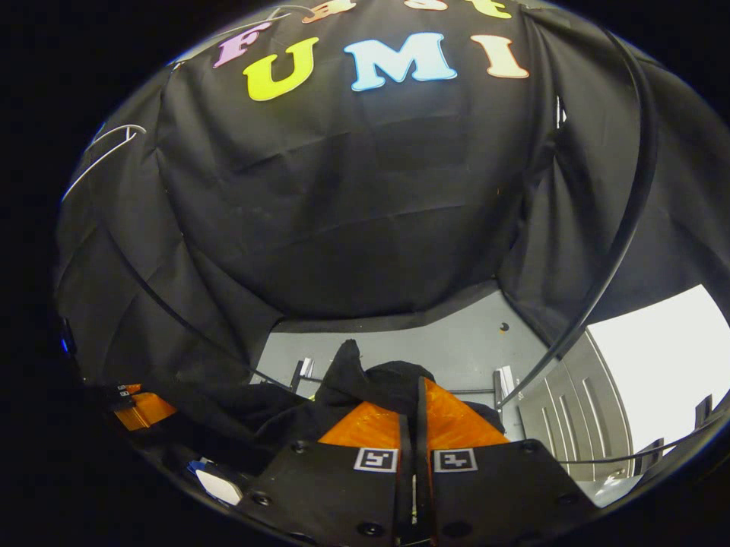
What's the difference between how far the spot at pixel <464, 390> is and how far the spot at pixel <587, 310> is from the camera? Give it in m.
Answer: About 0.515 m
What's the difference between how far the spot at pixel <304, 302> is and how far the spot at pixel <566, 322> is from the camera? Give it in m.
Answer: About 0.411 m
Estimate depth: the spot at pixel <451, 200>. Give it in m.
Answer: About 0.799 m
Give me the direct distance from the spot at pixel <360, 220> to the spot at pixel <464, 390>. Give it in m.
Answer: About 0.782 m
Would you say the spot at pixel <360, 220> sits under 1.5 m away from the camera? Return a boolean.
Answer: True
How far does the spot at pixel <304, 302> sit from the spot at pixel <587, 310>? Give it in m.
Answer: About 1.057 m
